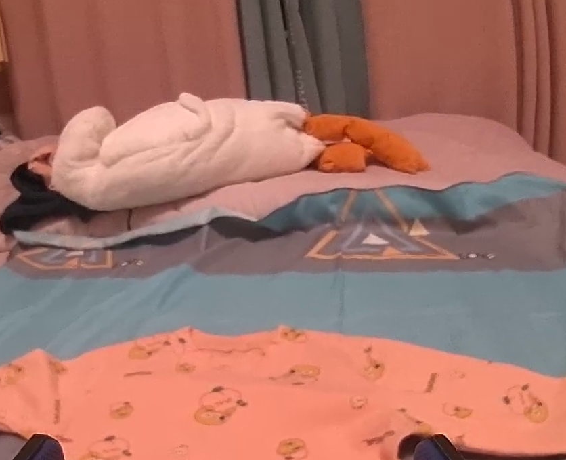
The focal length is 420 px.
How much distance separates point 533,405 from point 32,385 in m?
0.52

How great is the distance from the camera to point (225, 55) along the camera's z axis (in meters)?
1.40

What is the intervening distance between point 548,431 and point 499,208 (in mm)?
467

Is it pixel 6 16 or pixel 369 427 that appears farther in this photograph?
pixel 6 16

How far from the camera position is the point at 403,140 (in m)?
0.91

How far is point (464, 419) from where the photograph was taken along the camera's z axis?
1.001ft

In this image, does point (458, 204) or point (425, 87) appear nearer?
point (458, 204)

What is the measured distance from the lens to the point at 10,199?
2.988 ft

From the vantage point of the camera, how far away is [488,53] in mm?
1305

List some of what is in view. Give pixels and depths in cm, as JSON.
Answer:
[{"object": "white plush goose", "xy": [189, 152], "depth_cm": 75.0}]

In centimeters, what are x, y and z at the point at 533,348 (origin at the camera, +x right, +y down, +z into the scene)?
(28.1, 11.4, 39.2)

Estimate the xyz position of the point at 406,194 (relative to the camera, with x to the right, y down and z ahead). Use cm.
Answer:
(21.0, -6.5, 69.4)

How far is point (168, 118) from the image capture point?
0.79 metres

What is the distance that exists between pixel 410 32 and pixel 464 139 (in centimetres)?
47.8

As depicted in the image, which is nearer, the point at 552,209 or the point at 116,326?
the point at 116,326

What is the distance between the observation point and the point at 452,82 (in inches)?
53.48

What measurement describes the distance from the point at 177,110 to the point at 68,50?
3.260 ft

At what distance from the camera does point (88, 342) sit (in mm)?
471
